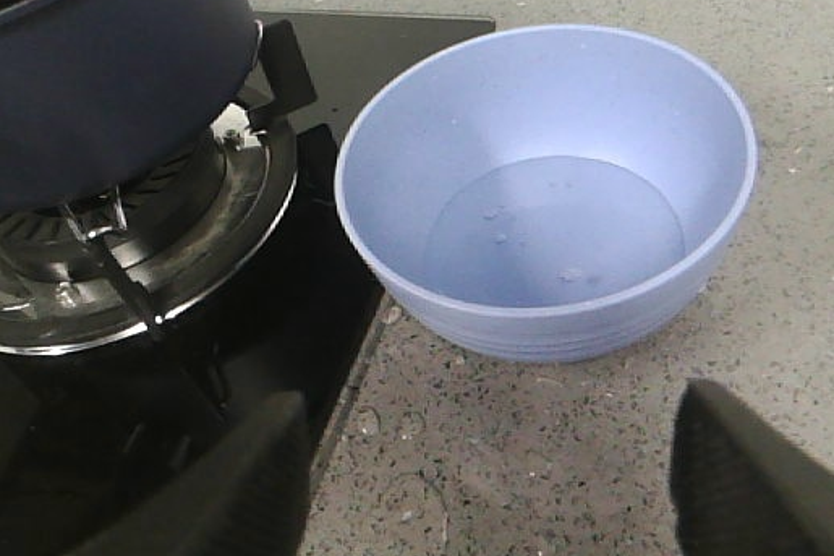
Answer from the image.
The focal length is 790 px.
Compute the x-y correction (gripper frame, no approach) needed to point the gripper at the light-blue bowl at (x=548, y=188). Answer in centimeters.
Shift 2.5 centimeters to the right and 3.4 centimeters down.

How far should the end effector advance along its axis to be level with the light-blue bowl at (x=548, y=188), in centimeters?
Around 23.1 centimeters forward.

